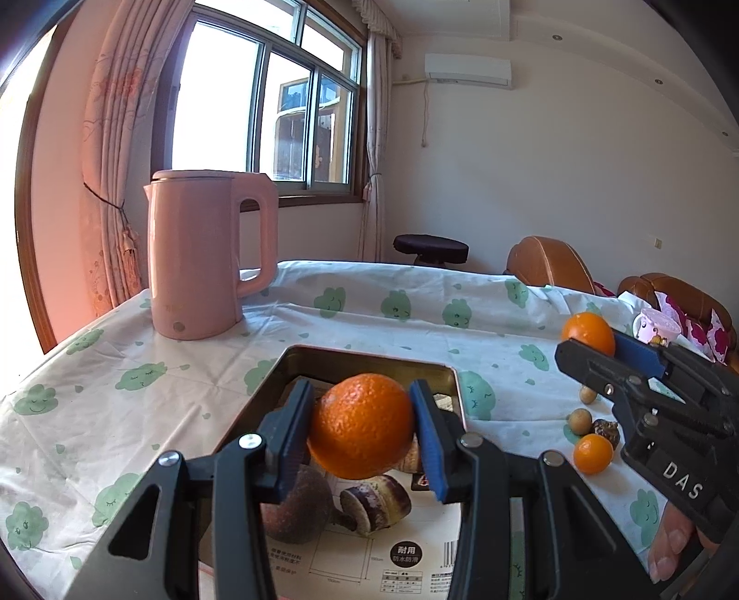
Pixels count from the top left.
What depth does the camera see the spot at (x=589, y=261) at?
Maybe 192.2 cm.

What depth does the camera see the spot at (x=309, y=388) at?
Maybe 10.8 cm.

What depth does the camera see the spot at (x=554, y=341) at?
Maybe 37.2 cm.

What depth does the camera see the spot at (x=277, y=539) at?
Maybe 10.9 cm.

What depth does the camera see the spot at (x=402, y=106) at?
Maybe 207.2 cm.

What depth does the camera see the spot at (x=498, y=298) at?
Maybe 41.2 cm.

